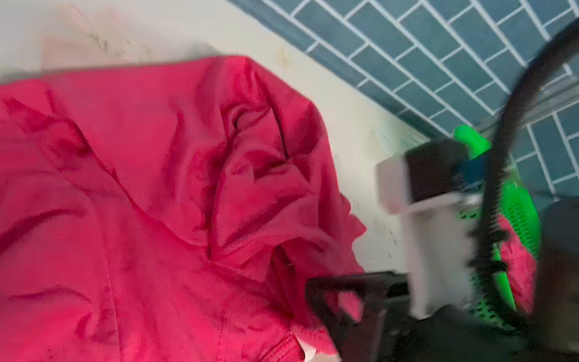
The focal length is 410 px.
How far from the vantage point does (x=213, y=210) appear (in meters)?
0.32

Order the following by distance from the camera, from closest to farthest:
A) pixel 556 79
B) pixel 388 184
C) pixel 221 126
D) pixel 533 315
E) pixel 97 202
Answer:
pixel 533 315 < pixel 388 184 < pixel 97 202 < pixel 221 126 < pixel 556 79

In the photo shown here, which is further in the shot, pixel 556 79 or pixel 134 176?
pixel 556 79

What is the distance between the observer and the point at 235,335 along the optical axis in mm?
301

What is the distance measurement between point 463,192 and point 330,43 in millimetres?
445

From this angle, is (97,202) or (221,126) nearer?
(97,202)

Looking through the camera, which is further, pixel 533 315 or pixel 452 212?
pixel 452 212

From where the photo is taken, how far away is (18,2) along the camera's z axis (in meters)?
0.29

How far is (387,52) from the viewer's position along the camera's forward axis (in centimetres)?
65.7

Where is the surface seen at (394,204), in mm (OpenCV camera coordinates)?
(54, 13, 221)

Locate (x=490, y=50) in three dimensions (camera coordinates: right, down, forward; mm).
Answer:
(305, -183, 692)

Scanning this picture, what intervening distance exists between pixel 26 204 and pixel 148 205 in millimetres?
83

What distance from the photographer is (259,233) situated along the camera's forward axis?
31.7 centimetres

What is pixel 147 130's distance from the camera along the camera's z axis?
12.23 inches

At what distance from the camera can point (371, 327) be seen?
0.20 metres

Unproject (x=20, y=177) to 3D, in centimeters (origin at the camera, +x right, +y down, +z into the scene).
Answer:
(-16.6, -0.2, 23.1)

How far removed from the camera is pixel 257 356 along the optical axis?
306 mm

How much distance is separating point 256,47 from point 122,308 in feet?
1.10

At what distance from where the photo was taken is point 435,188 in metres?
0.22

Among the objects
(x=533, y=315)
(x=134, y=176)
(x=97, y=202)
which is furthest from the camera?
(x=134, y=176)

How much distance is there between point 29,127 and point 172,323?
155 mm

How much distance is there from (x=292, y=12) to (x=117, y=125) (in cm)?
34.8

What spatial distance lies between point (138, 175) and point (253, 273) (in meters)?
0.12
